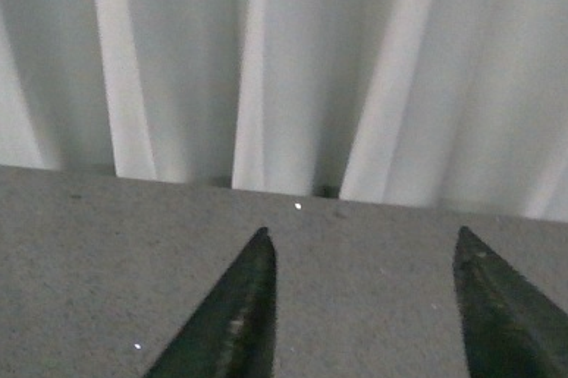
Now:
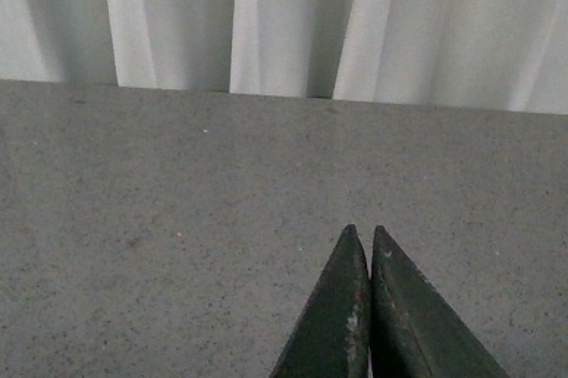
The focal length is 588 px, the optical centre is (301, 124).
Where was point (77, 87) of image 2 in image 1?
[73, 176]
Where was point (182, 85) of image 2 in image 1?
[182, 179]
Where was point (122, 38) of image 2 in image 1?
[121, 134]
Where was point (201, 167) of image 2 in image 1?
[198, 287]
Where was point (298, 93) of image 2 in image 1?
[303, 194]
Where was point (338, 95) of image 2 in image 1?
[344, 199]
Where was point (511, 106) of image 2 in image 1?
[527, 214]
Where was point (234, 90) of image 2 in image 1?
[236, 187]
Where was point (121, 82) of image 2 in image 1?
[119, 174]
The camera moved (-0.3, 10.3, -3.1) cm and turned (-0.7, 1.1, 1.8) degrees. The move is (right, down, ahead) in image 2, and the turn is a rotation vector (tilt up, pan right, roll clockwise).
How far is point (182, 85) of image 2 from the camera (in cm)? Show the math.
Same point in image 1: (182, 179)
Lens distortion: small
Corrected for the turn = (182, 179) rotated by (0.7, -1.1, -1.8) degrees = (172, 176)
Disparity in y = 176 - 85 = 91 px
Pixels from centre = 176 - 124 = 52 px
Depth = (focal length * move down - pixels from centre * move ahead) / disparity = (588 * 10.3 - 52 * (-3.1)) / 91 = (6056.4 - (-161.2)) / 91 = 6217.6 / 91 = 68.3 cm
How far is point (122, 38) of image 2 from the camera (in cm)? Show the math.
Same point in image 1: (121, 134)
Lens distortion: small
Corrected for the turn = (121, 134) rotated by (0.7, -1.1, -1.8) degrees = (109, 133)
Disparity in y = 133 - 38 = 95 px
Pixels from centre = 133 - 124 = 9 px
Depth = (focal length * move down - pixels from centre * move ahead) / disparity = (588 * 10.3 - 9 * (-3.1)) / 95 = (6056.4 - (-27.9)) / 95 = 6084.3 / 95 = 64.0 cm
